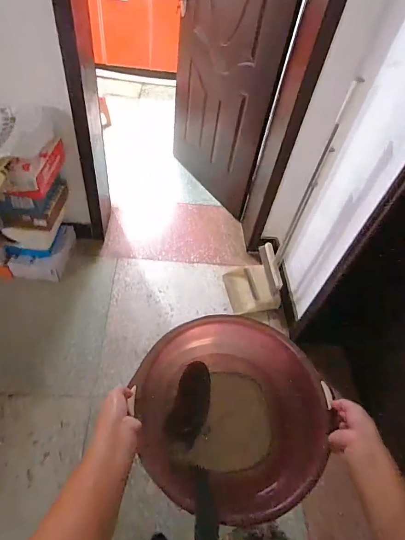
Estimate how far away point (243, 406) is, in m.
0.556
